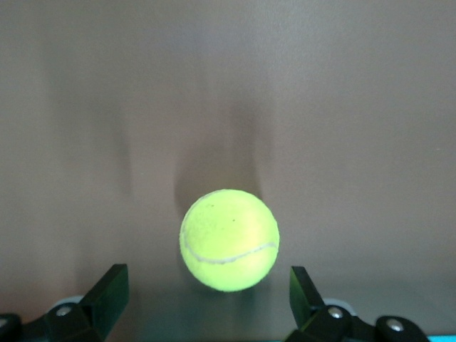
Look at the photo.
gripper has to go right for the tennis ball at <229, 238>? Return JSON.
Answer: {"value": true}
